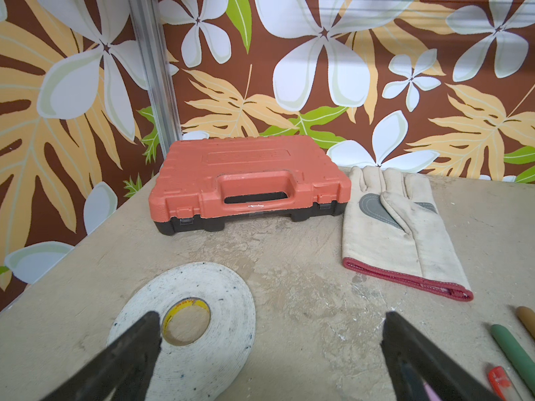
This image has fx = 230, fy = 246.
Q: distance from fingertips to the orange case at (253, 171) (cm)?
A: Approximately 23.4 centimeters
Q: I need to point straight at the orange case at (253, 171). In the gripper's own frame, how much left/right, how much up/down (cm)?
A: Left by 2.4 centimeters and down by 2.2 centimeters
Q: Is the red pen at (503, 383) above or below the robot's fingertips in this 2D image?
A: Below
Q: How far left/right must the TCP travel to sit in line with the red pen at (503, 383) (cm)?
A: Right by 17.8 centimeters
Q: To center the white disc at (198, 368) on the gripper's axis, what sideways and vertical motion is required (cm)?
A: Left by 5.6 centimeters and down by 9.7 centimeters
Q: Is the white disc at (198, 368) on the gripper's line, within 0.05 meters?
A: Nope
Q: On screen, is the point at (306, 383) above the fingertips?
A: Nope
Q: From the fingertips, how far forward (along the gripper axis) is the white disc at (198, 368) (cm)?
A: Approximately 3.5 centimeters
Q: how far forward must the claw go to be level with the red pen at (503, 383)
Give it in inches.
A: Approximately 1.2 inches
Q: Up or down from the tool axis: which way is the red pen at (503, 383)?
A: Down
